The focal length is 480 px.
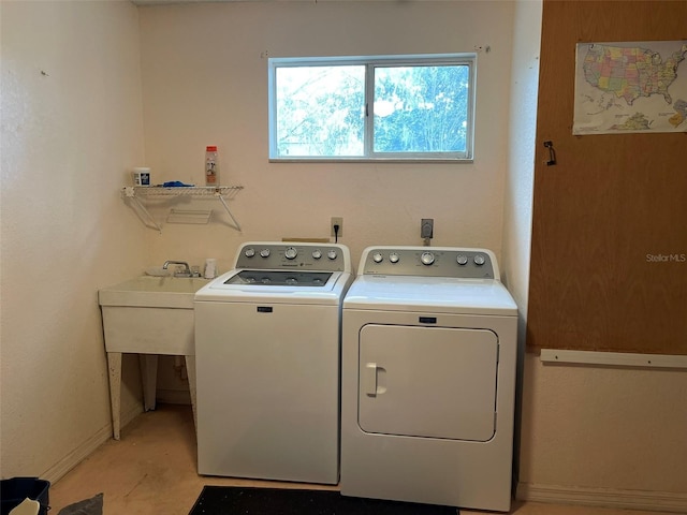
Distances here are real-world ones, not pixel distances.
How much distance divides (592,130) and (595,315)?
0.72 meters

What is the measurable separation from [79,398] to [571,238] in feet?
7.45

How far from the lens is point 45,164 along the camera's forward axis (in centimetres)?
199

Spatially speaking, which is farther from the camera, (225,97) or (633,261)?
(225,97)

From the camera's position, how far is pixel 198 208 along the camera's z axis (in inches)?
108

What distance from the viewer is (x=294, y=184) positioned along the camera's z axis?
2.65m

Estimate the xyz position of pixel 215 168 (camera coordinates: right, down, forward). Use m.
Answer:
(-0.72, -0.50, 2.67)

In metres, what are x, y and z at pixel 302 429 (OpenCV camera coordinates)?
(-0.17, 0.73, 2.02)

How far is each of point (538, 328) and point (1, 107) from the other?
2.21 meters

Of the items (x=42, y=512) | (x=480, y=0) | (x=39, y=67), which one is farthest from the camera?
(x=480, y=0)

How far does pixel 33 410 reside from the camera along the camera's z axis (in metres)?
1.95

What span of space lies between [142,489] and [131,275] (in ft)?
3.65

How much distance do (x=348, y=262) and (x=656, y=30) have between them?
5.15 feet

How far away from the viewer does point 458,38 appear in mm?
2447

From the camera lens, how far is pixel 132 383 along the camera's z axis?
8.77ft

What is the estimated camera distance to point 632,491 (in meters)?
1.96

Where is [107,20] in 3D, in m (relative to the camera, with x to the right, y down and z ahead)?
(-1.17, -1.18, 2.38)

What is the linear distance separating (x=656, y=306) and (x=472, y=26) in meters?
1.58

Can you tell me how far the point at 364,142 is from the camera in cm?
266

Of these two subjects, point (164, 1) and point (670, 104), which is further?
point (164, 1)

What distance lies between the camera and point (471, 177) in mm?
2512

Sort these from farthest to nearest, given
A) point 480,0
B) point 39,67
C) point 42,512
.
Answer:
1. point 480,0
2. point 39,67
3. point 42,512

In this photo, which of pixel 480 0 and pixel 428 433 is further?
pixel 480 0
